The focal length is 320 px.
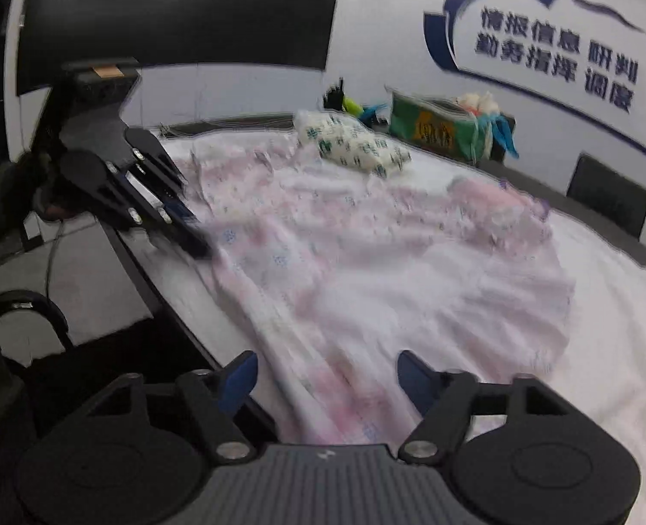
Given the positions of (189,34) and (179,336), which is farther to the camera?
(189,34)

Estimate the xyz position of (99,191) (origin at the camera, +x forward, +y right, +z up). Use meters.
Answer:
(0.189, -0.163, 0.054)

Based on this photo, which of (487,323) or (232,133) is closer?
(487,323)

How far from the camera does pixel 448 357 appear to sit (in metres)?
0.20

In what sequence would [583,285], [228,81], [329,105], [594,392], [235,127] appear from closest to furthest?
1. [594,392]
2. [583,285]
3. [235,127]
4. [329,105]
5. [228,81]

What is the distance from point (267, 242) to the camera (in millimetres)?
287

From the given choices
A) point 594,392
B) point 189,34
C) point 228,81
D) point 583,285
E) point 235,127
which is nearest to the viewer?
point 594,392

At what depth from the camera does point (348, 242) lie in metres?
0.32

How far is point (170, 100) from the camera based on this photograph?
5.654ft

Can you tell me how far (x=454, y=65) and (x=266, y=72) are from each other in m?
1.54

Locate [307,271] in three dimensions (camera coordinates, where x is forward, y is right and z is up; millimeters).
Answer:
(260, -13, -8)

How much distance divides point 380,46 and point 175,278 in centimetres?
308.0

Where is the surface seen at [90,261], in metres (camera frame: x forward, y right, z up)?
(1.276, -1.137, 0.024)

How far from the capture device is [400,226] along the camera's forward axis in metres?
0.37

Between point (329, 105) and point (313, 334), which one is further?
point (329, 105)

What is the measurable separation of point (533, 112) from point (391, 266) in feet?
8.31

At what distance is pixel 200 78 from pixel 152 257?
207.7 centimetres

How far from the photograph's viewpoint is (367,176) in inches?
20.25

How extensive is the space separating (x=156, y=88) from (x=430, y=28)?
2.25 m

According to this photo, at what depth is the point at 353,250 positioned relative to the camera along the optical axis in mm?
309

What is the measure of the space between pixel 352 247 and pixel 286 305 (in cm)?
10.9

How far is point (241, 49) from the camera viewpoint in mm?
1868

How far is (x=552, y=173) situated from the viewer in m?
1.96
